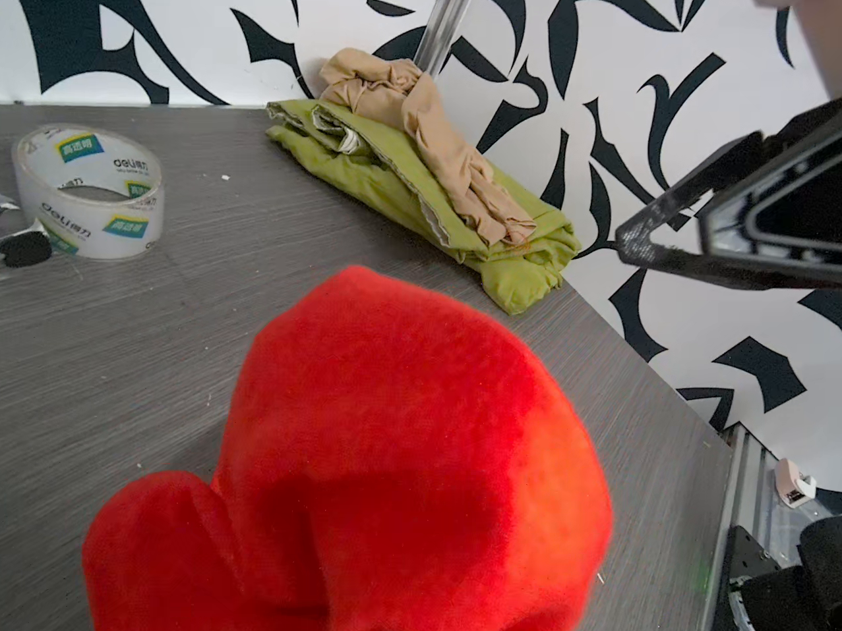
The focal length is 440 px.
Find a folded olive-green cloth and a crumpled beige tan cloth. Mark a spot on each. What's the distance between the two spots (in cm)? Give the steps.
Folded olive-green cloth: at (495, 252), depth ≈ 53.2 cm
Crumpled beige tan cloth: at (427, 128), depth ≈ 54.5 cm
Difference in the image plane ≈ 16.7 cm
Depth difference = 54.5 - 53.2 = 1.3 cm
Total distance = √(difference in the image plane² + depth difference²) = √(16.7² + 1.3²) = 16.8 cm
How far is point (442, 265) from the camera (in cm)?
55.6
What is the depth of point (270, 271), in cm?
41.3
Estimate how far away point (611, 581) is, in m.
0.393
